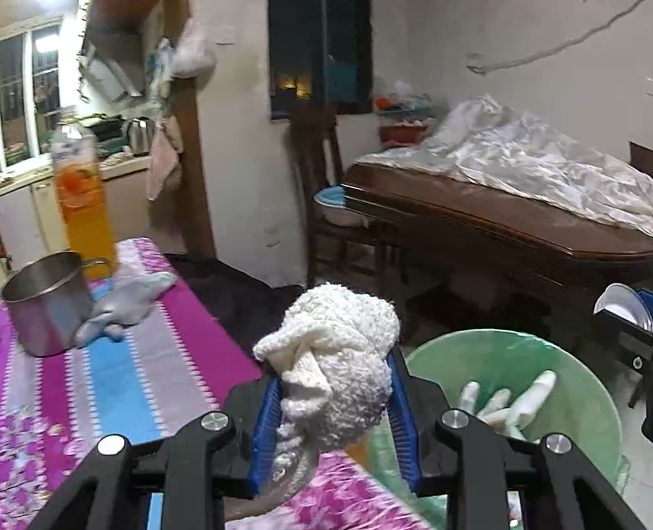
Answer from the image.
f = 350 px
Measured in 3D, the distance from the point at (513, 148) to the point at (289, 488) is 48.7 inches.
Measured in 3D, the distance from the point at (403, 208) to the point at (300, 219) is 42.8 inches.
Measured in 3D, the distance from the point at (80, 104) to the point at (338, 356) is 142.6 inches.
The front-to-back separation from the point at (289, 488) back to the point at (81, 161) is 12.9 inches.
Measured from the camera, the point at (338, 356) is 3.6 inches away.
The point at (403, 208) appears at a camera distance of 30.9 inches.
